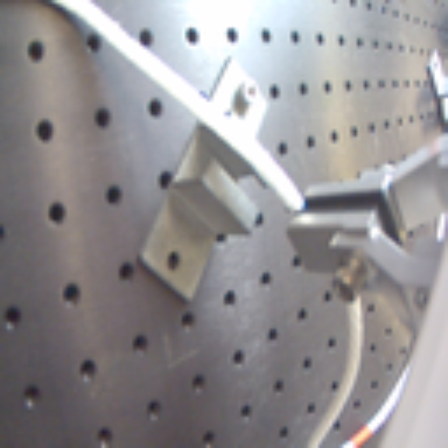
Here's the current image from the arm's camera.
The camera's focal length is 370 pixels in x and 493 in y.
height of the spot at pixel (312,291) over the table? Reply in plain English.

Its height is 0.0 centimetres.

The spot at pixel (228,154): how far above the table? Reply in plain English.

Its height is 1.9 centimetres.

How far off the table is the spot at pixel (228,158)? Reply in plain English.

It's 1.7 centimetres up.

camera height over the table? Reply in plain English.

It's 14.4 centimetres up.

